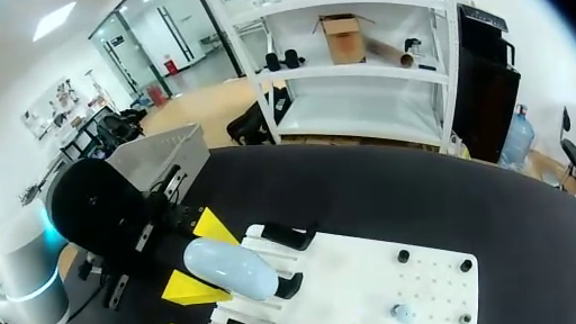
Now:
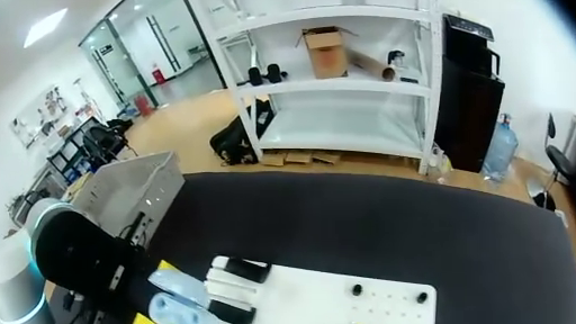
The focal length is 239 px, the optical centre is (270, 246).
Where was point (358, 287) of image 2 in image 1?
[405, 253]
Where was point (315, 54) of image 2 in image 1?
[333, 40]
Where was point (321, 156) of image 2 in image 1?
[340, 142]
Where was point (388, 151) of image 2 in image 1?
[407, 138]
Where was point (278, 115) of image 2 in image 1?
[295, 101]
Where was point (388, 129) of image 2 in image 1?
[406, 117]
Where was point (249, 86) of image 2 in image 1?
[267, 71]
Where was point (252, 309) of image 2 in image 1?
[296, 277]
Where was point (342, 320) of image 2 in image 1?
[390, 288]
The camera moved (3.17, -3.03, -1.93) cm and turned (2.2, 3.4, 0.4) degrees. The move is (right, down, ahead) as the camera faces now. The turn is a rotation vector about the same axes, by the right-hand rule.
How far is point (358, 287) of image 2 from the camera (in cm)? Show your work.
Same point in image 1: (405, 253)
Lens distortion: too large to triangulate
Depth by eye ≈ 25.2 cm
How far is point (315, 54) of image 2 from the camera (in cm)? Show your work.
Same point in image 1: (333, 40)
Lens distortion: too large to triangulate
Depth by eye ≈ 88.1 cm
